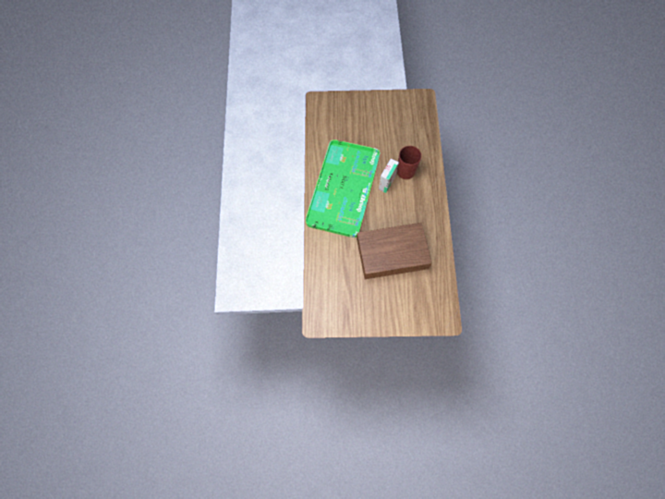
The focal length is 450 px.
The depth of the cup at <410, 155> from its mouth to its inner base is 7.4 centimetres.
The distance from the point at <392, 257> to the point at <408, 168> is 22.8 centimetres.
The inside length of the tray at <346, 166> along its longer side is 24.6 centimetres.
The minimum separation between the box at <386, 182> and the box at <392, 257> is 11.0 centimetres.
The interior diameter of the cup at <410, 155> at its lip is 5.2 centimetres.
